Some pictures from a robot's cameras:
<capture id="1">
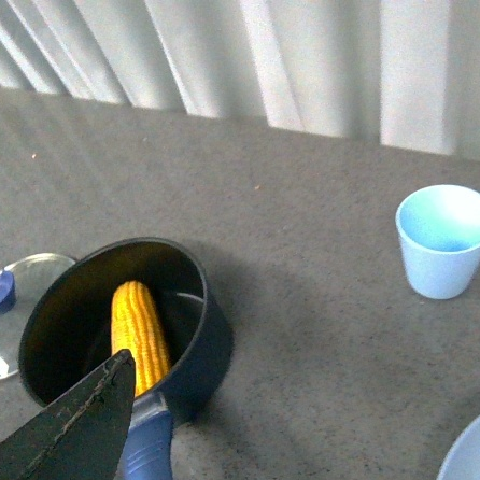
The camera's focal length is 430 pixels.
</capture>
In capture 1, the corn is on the left.
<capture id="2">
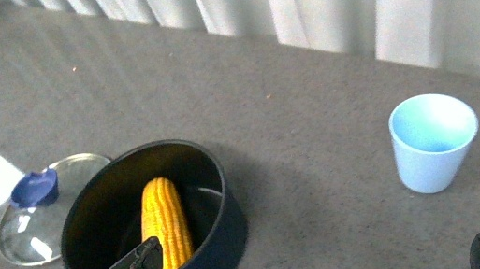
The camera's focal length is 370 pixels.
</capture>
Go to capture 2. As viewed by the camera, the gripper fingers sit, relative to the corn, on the right.
